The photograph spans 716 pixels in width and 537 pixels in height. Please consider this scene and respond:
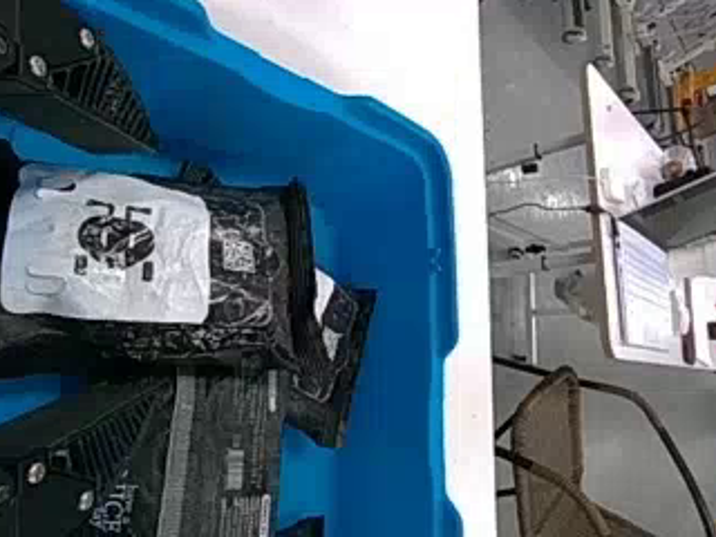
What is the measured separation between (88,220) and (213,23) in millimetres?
161

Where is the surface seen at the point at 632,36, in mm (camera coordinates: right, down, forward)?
(2265, -1926, 4144)

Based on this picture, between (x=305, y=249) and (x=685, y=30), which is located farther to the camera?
(x=685, y=30)

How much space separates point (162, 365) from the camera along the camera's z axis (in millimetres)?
177

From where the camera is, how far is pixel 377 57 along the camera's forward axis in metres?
0.37

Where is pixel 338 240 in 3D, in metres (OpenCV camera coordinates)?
(-0.013, -0.018, 0.308)

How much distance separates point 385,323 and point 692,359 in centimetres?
139.6

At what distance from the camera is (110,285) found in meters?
0.16

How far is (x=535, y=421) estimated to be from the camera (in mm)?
1274

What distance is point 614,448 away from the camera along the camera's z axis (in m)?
3.21

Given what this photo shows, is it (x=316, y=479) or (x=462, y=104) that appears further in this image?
(x=462, y=104)

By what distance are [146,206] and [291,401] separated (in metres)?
0.11

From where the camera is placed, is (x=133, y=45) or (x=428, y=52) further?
(x=428, y=52)

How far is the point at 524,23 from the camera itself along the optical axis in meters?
2.65

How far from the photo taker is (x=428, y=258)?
10.73 inches

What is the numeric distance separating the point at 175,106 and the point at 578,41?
3.58 meters

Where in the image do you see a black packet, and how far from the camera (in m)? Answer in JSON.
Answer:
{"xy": [249, 240], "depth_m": 0.200}

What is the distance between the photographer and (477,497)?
1.367 feet
